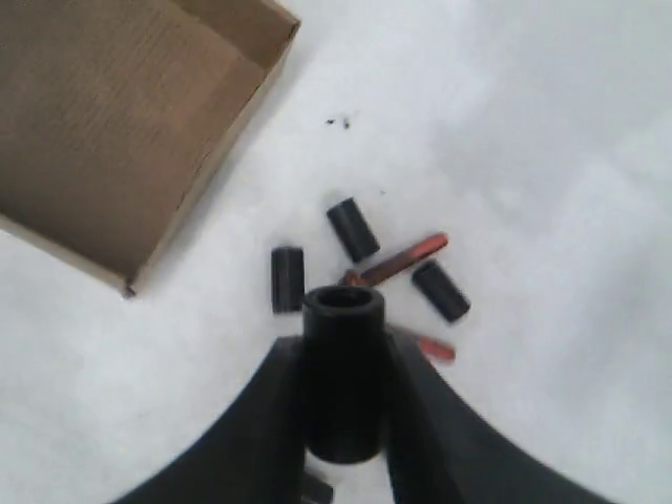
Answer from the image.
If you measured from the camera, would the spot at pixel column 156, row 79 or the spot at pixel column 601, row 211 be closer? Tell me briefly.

The spot at pixel column 156, row 79 sits closer.

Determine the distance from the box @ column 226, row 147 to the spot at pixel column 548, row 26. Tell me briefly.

Best guess: 26.4 cm.

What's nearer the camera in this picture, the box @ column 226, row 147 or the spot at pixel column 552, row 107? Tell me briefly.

The box @ column 226, row 147 is in front.

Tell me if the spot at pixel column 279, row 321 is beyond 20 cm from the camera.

yes

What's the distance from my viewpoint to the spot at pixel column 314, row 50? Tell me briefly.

It's about 33.2 cm away.

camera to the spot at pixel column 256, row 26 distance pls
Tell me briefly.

The spot at pixel column 256, row 26 sits about 28.6 cm away.

